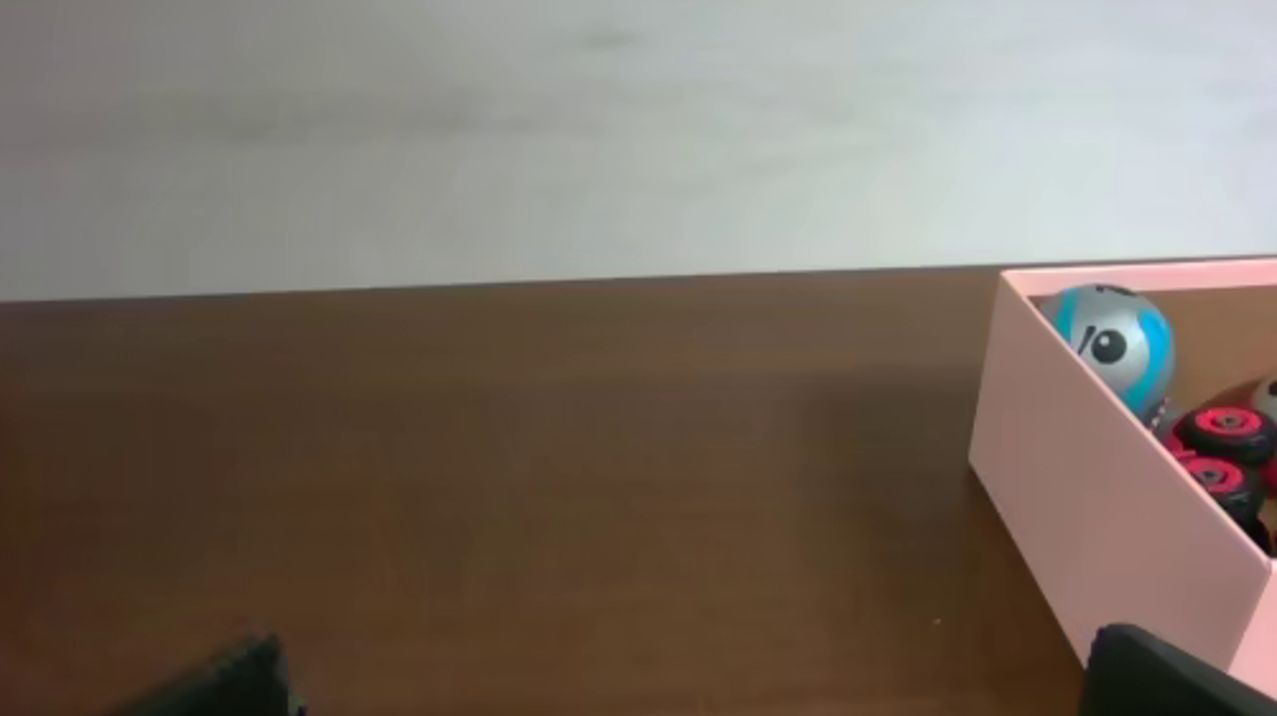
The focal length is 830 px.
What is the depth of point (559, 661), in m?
0.314
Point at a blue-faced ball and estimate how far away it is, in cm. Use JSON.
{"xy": [1112, 327], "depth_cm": 32.1}
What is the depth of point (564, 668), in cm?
31.0
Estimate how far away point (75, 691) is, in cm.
30.6
